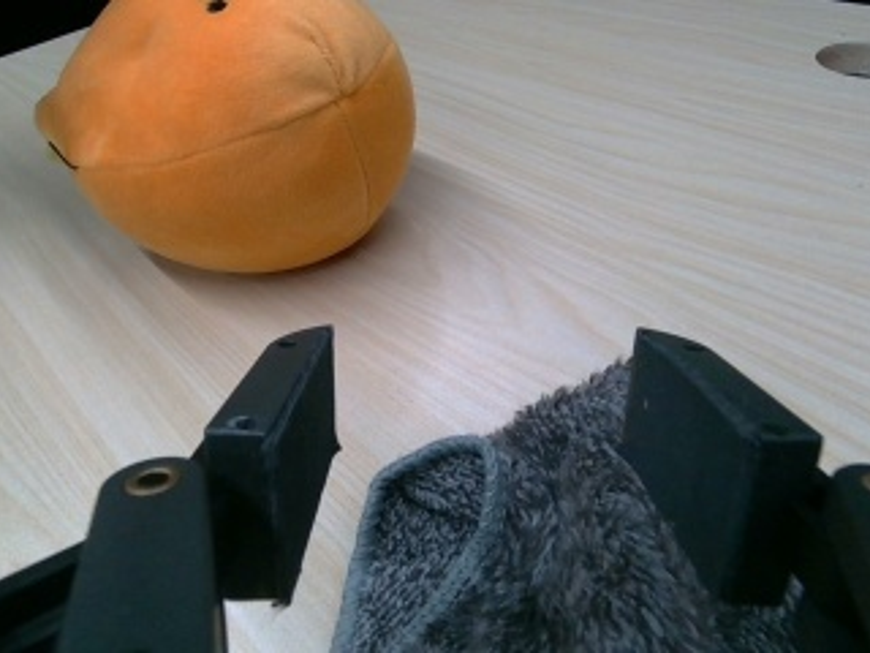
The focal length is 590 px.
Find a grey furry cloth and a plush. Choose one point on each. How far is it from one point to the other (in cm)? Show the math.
Grey furry cloth: pixel (517, 556), depth ≈ 14.0 cm
Plush: pixel (227, 112), depth ≈ 18.4 cm
Gap in the image plane ≈ 14.7 cm
Depth gap = 18.4 − 14.0 = 4.4 cm
Straight-line distance = √(gap in the image plane² + depth gap²) = √(14.7² + 4.4²) = 15.3 cm
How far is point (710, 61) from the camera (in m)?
0.346
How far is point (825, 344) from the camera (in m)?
0.191
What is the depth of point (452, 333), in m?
0.213
